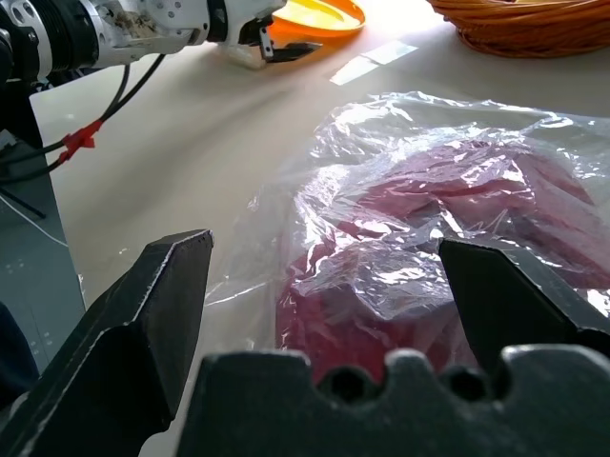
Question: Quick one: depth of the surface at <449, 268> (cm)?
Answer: Around 9.8 cm.

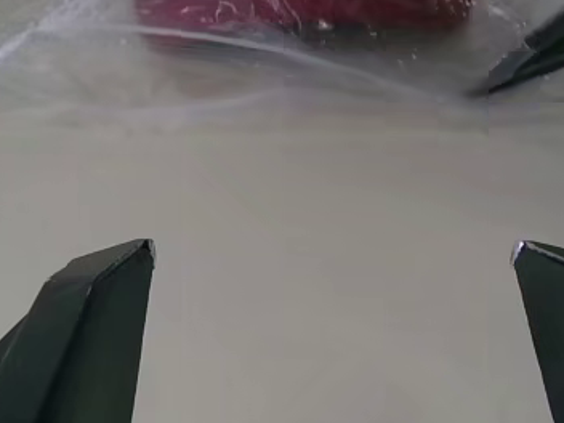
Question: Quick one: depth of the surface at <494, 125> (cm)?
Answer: Around 23.5 cm.

